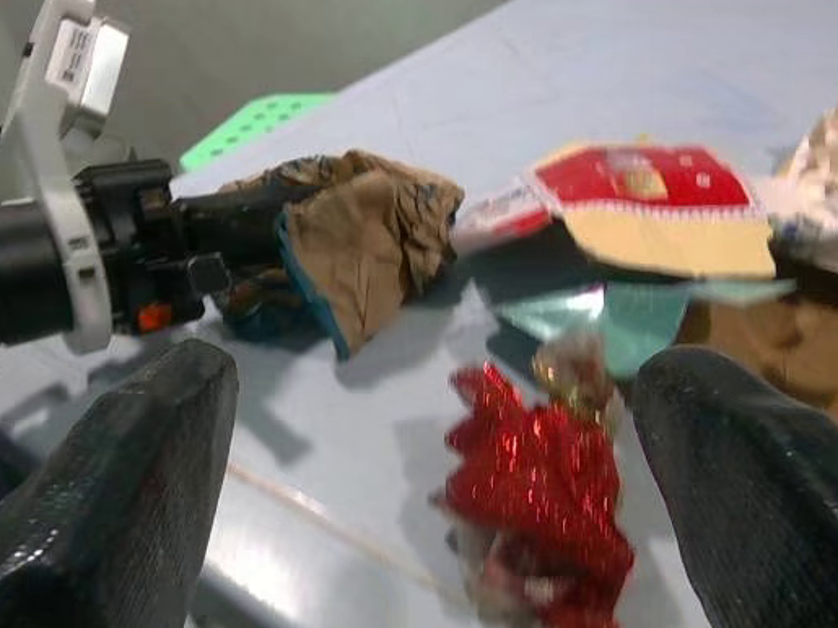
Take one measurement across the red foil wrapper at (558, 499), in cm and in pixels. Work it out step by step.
Actual size ≈ 4.0 cm
Endpoints: (461, 518), (619, 488)
Apparent size = √((619 − 461)² + (518 − 488)²) = 161 px
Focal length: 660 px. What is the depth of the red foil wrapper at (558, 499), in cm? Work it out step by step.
Distance from the camera = focal length × actual size ÷ apparent size = 660 × 4.0 ÷ 161 = 16.4 cm
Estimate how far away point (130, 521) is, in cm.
6.1
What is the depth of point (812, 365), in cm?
21.1
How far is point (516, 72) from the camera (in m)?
0.50
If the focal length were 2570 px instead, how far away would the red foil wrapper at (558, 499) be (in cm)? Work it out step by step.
Distance from the camera = focal length × actual size ÷ apparent size = 2570 × 4.0 ÷ 161 = 63.9 cm
